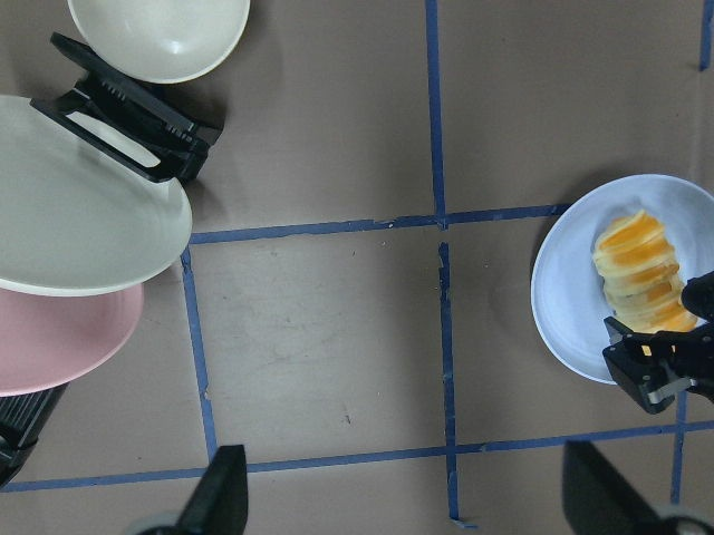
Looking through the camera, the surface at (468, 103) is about 462 mm away.
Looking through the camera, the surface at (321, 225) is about 480 mm away.
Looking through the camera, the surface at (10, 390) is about 332 mm away.
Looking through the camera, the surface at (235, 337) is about 499 mm away.
